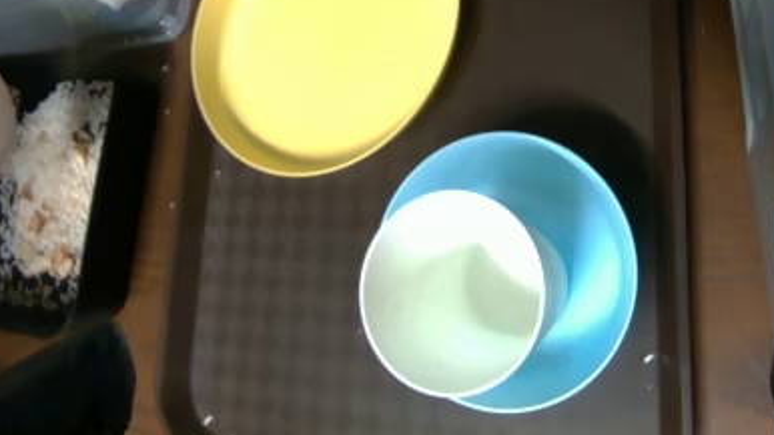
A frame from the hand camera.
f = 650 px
Q: If a hand at the photo's centre retreats from the blue bowl at (514, 167), does it go right or left?
A: right
B: left
A: B: left
Q: If this photo were printed across a two-page spread, which page would the blue bowl at (514, 167) be on, left or right?
A: left
B: right
A: B: right
